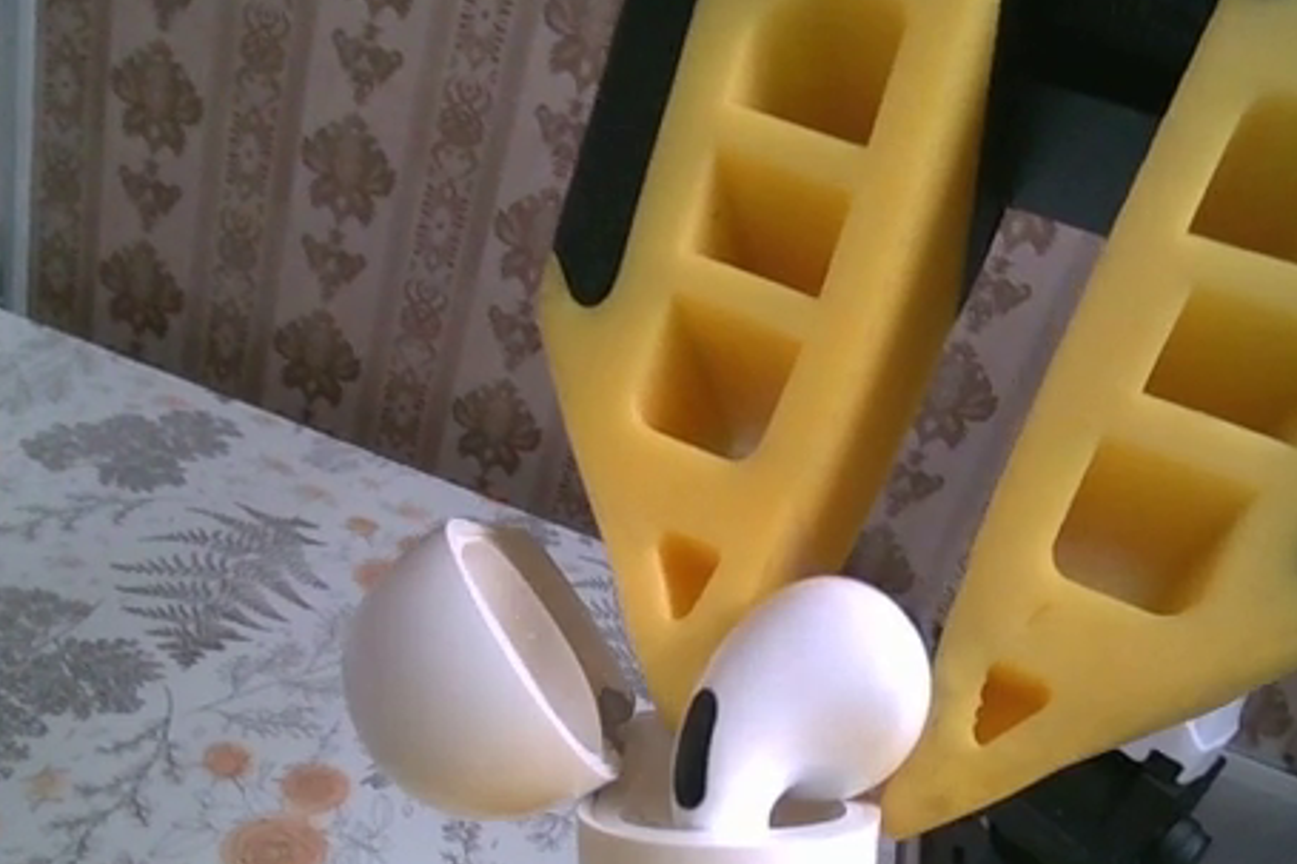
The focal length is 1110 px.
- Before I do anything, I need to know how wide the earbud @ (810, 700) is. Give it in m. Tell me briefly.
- The earbud @ (810, 700) is approximately 0.018 m in width.
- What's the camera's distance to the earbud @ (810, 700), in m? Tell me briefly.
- From where the picture was taken, the earbud @ (810, 700) is about 0.074 m away.
